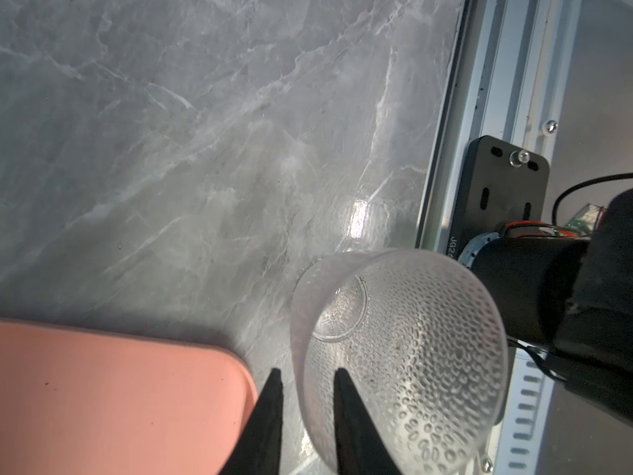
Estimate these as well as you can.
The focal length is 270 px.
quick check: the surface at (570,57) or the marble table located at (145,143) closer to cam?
the marble table located at (145,143)
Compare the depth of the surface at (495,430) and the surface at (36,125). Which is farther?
the surface at (495,430)
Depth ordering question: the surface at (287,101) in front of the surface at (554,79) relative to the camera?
yes
